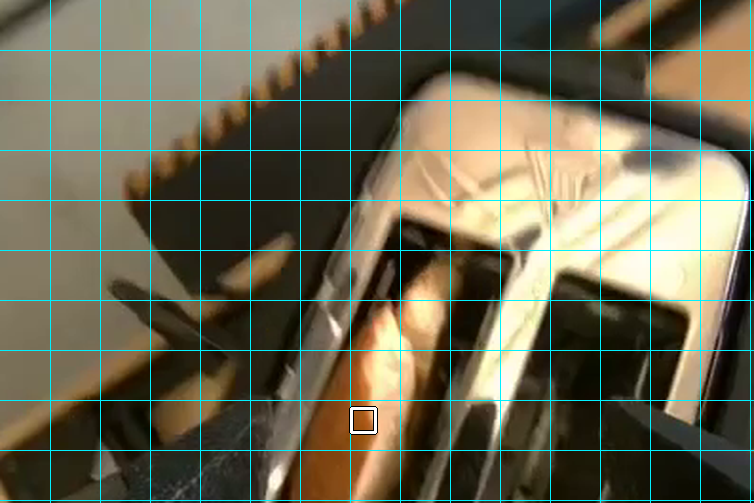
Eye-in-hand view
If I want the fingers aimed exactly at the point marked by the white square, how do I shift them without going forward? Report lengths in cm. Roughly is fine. 1 cm to the left and 2 cm down
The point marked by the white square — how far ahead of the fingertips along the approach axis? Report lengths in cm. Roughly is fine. 3 cm
